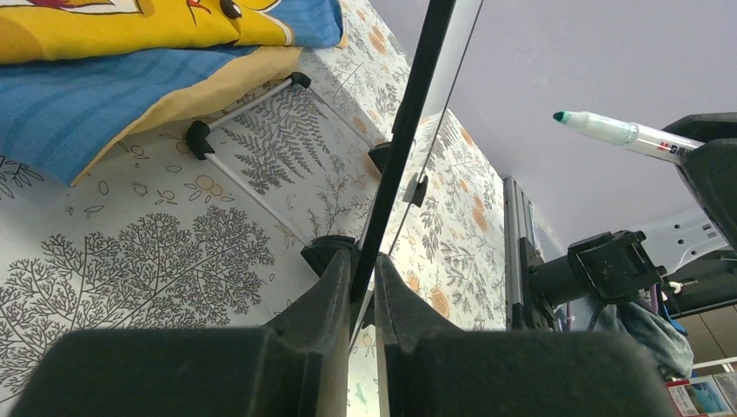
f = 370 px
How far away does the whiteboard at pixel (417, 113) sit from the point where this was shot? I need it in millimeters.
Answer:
around 101 millimeters
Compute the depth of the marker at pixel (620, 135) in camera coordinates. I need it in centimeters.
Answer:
around 13.8 centimeters
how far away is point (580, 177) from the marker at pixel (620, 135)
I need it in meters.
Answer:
around 0.719 meters
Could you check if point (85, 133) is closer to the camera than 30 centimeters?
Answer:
yep
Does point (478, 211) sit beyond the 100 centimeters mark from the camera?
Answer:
nope
